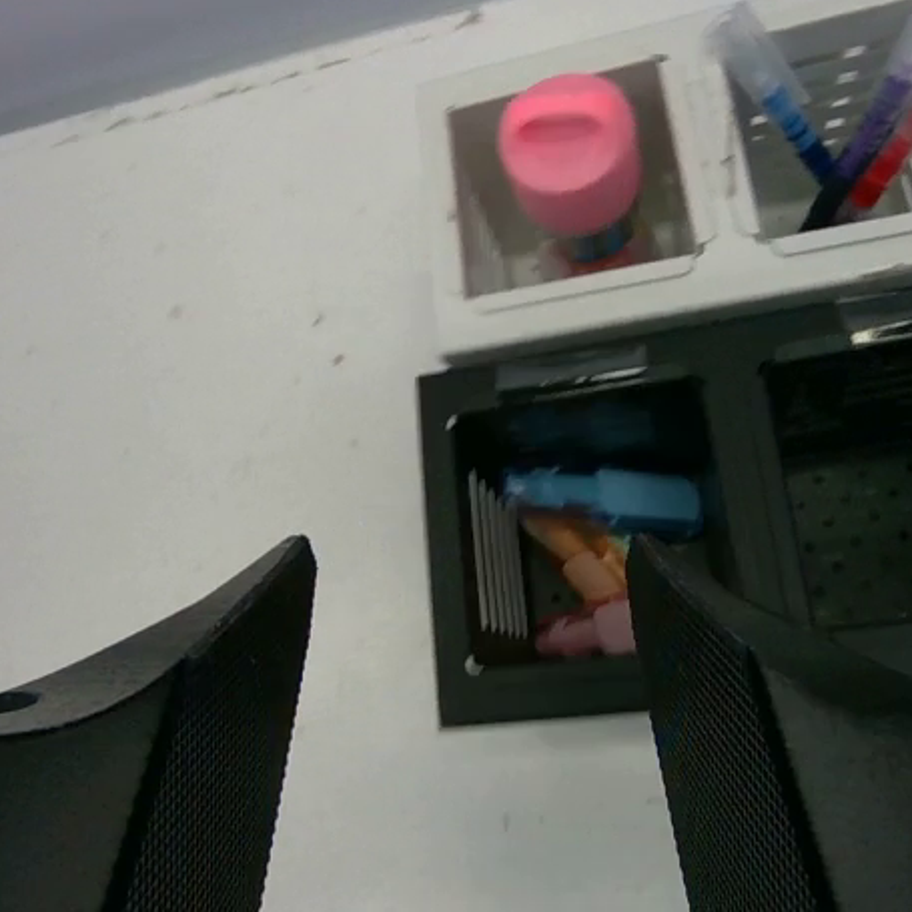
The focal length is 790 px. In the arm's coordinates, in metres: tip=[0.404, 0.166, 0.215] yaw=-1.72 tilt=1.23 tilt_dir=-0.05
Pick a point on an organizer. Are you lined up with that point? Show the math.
Organizer: at (734, 381)
Spot straight below the gripper: (586, 625)
Gap right in the picture ≈ 0.056 m
Gap up in the picture ≈ 0.057 m
Picture right, in the arm's axes = (cos(yaw), sin(yaw)) = (cos(-1.72), sin(-1.72)) = (-0.149, -0.989)
Picture up, in the arm's axes = (-sin(yaw), cos(yaw)) = (0.989, -0.149)
Move = gap right × picture right + gap up × picture up = 0.056 × (-0.149, -0.989) + 0.057 × (0.989, -0.149) = (0.048, -0.064) m
New position = tip + move = (0.404, 0.166) + (0.048, -0.064) = (0.452, 0.102) m
Length of the move = √(0.048² + (-0.064)²) = 0.080 m
Lined up (within 0.02 m)? 0.080 ≥ 0.02, so no
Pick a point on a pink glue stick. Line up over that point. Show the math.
Pink glue stick: at (568, 151)
Spot straight below the gripper: (586, 625)
Gap right in the picture ≈ 0.015 m (measured parallel to the ground, though from here the point appears left of the landing spot)
Gap up in the picture ≈ 0.127 m
Picture right, in the arm's axes = (cos(yaw), sin(yaw)) = (cos(-1.72), sin(-1.72)) = (-0.149, -0.989)
Picture up, in the arm's axes = (-sin(yaw), cos(yaw)) = (0.989, -0.149)
Move = gap right × picture right + gap up × picture up = 0.015 × (-0.149, -0.989) + 0.127 × (0.989, -0.149) = (0.123, -0.034) m
New position = tip + move = (0.404, 0.166) + (0.123, -0.034) = (0.527, 0.132) m
Length of the move = √(0.123² + (-0.034)²) = 0.128 m
Already lined up (within 0.02 m)? 0.128 ≥ 0.02, so no
